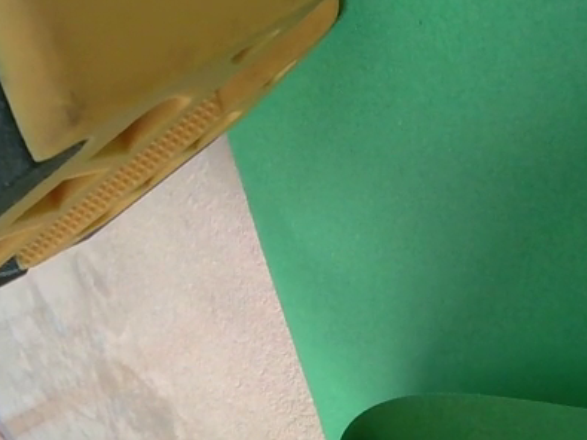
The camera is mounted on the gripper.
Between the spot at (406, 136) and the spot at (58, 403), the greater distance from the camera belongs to the spot at (58, 403).
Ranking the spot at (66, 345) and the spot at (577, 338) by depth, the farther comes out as the spot at (66, 345).
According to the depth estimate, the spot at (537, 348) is 73 mm from the camera.
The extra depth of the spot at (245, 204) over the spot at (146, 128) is 54 mm.
